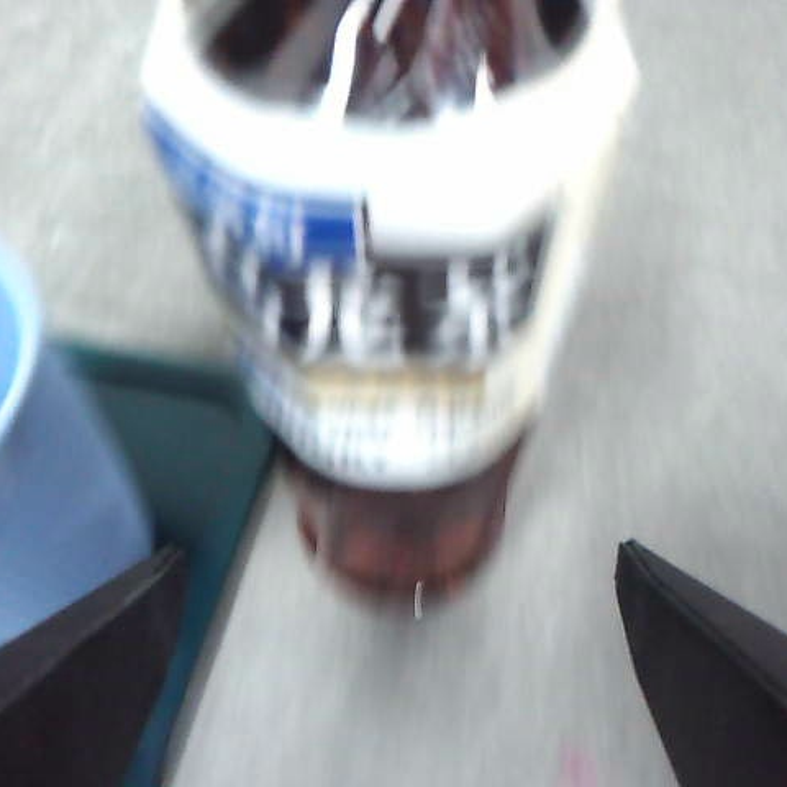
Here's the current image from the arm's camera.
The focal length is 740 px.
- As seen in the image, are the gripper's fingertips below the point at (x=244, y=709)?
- No.
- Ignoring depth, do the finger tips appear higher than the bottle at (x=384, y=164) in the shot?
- No.
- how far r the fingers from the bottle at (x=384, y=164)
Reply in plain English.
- Straight-line range from the fingertips to the bottle at (x=384, y=164): 2.8 inches.
